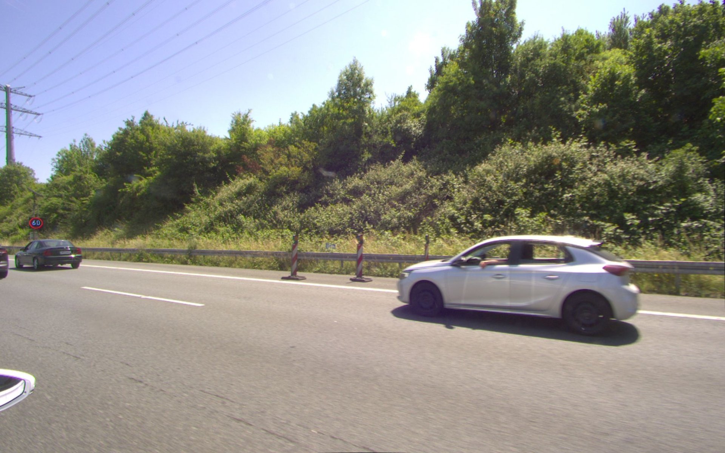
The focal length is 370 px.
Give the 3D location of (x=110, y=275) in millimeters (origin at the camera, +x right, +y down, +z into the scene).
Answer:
(-9823, 1557, 14419)

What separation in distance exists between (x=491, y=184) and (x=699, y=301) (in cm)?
908

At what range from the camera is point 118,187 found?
1564 inches

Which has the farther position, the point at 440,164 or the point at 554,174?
the point at 440,164

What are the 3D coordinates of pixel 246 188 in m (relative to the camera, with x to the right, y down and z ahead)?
(-8.51, -3.11, 27.01)

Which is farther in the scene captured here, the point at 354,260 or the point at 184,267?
the point at 184,267

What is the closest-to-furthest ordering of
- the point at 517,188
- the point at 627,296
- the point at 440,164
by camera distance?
the point at 627,296
the point at 517,188
the point at 440,164

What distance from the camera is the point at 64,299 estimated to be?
349 inches

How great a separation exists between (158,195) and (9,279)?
22.8 metres

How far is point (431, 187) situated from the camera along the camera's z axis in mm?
19095

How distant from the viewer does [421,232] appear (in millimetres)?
17750

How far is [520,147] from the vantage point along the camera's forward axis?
1598 cm

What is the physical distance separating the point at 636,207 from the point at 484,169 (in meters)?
6.11

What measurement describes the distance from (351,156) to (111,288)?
17560 mm

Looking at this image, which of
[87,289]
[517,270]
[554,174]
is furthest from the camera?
[554,174]

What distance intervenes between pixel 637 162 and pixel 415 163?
11.2 meters

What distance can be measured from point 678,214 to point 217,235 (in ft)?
76.1

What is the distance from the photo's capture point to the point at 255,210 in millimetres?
24867

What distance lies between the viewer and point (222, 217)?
26.1 m

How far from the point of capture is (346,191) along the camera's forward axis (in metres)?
23.2

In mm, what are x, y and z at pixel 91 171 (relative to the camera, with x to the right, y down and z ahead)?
(-33154, -7249, 45230)

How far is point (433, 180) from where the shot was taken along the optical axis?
62.6 ft

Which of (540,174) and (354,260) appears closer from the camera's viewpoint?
(354,260)
